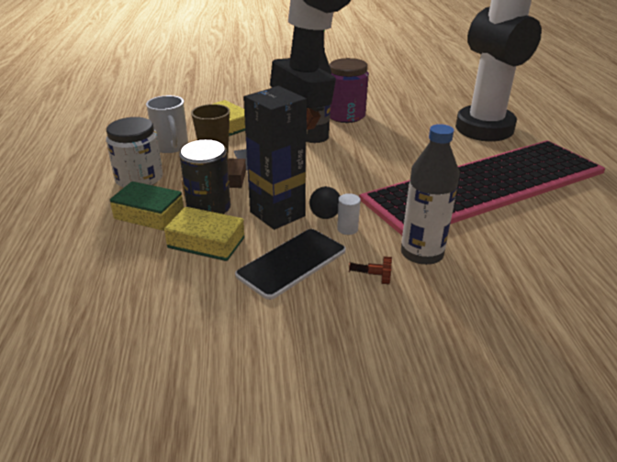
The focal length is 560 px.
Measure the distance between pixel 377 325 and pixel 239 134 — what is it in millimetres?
609

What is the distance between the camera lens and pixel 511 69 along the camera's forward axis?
1093 mm

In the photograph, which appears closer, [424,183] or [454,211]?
[424,183]

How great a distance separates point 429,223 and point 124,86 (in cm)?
96.1

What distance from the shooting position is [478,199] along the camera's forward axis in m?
0.94

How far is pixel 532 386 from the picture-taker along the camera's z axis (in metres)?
0.64

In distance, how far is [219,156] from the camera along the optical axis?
859 millimetres

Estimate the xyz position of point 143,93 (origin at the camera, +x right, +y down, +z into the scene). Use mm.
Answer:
(-407, -340, 1364)

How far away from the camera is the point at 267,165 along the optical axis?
82.8 cm

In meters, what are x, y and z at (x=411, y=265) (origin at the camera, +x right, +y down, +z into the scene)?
(0.148, 0.049, 0.817)

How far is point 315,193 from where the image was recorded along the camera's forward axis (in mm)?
889

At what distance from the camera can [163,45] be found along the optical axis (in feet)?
5.56

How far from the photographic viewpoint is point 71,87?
1401 millimetres

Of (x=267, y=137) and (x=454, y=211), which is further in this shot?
(x=454, y=211)

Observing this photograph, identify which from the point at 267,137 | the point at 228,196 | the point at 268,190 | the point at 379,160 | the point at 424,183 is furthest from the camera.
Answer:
the point at 379,160

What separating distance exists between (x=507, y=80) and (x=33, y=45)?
4.614 ft

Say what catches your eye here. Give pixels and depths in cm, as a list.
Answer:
- sponge (205, 234): 81.1 cm
- block (236, 172): 98.3 cm
- cup (212, 126): 99.7 cm
- jar (349, 90): 117.5 cm

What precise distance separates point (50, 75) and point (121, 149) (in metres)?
0.72
